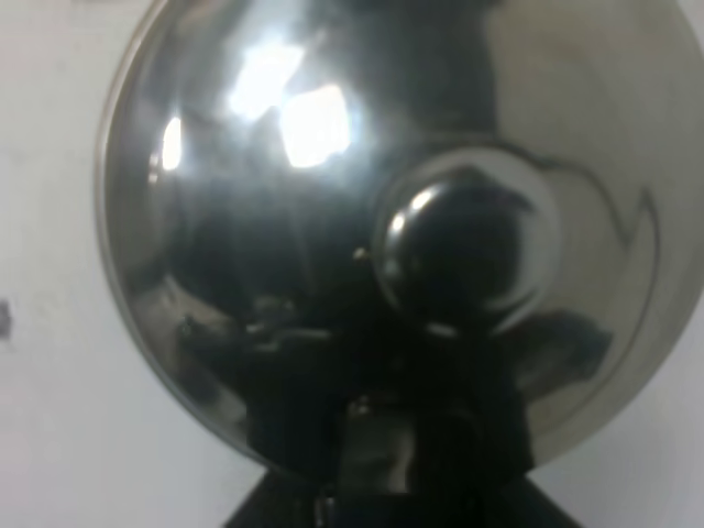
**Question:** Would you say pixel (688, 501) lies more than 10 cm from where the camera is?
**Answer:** yes

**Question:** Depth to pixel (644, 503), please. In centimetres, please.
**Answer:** 30.4 cm

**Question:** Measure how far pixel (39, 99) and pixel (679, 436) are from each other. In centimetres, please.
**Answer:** 29.8 cm

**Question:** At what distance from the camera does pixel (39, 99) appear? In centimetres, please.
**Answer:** 22.1 cm

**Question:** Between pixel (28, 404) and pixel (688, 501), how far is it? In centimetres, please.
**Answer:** 28.3 cm

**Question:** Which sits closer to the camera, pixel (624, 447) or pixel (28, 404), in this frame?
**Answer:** pixel (28, 404)

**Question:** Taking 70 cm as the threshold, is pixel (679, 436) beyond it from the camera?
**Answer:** no

